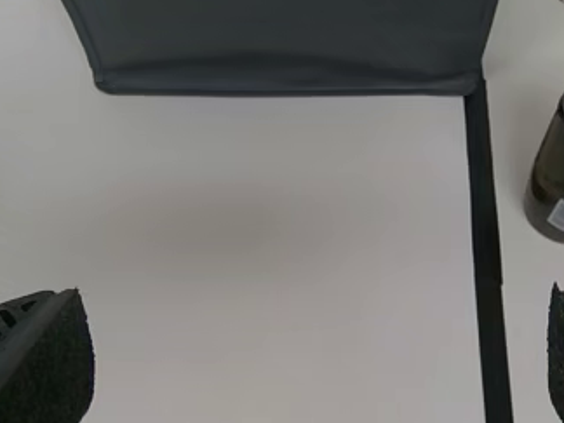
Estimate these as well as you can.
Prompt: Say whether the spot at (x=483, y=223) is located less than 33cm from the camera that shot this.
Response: No

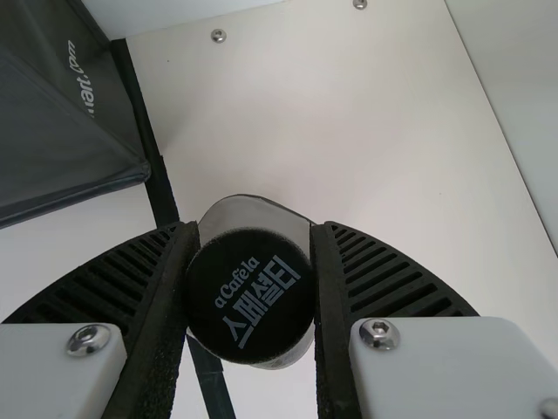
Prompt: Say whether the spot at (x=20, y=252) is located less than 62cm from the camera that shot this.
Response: Yes

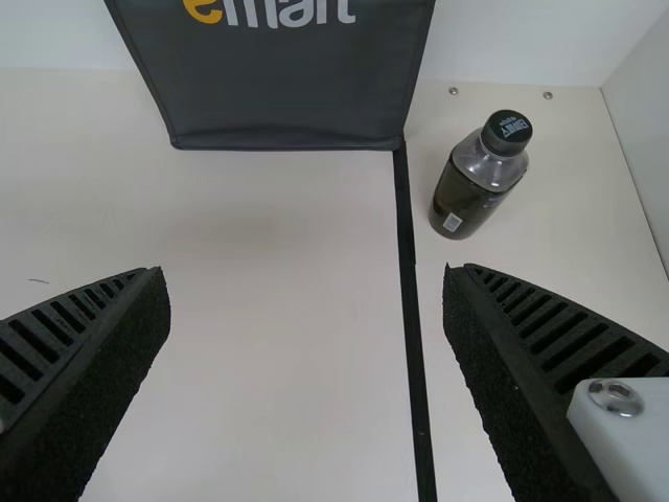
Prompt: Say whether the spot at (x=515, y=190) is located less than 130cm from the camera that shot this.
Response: Yes

